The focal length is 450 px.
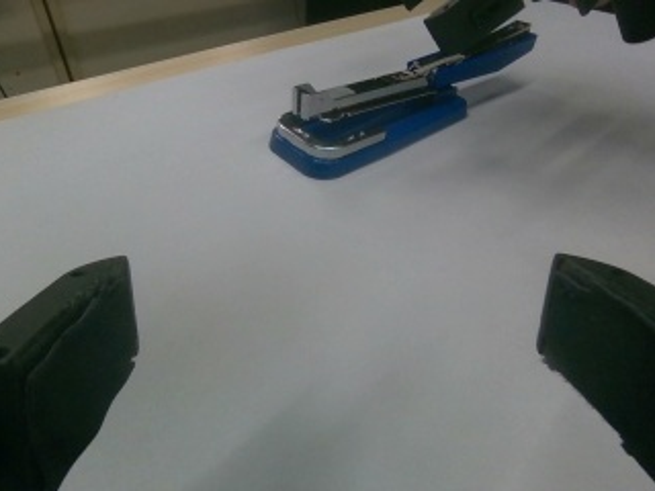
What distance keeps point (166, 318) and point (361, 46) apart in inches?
13.02

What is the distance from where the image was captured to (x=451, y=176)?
0.253 m

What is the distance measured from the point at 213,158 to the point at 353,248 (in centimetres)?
10.8

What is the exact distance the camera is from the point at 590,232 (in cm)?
22.2

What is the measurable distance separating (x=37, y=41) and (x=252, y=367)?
54.33 inches

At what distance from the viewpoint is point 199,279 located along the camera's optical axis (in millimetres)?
186

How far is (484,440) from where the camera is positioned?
14.3cm

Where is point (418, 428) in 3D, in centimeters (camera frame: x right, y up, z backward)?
(2.9, -5.9, -14.4)

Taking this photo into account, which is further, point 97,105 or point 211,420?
point 97,105

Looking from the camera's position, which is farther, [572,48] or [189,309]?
[572,48]

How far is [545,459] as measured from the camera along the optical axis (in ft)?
0.459

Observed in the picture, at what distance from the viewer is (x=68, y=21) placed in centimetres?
117.2

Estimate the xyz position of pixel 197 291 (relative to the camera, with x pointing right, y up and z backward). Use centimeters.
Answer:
(-5.4, -1.9, -18.1)

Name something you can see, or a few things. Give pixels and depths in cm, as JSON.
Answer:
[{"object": "stapler", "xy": [369, 117], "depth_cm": 26.4}]

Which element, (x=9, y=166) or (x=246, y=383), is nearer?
(x=246, y=383)

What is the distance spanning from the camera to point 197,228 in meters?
0.211

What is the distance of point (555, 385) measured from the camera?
159 millimetres

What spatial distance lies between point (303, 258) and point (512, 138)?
172mm
